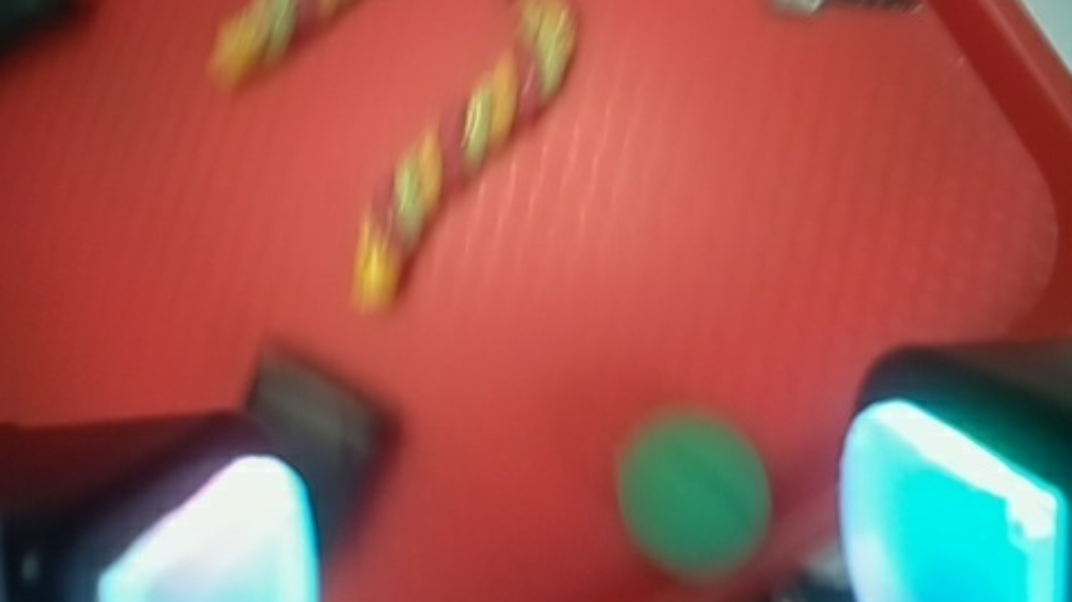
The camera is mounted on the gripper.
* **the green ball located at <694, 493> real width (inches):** 1.5
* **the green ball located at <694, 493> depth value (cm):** 18.2
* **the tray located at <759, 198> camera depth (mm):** 232
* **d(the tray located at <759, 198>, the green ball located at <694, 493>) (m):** 0.093
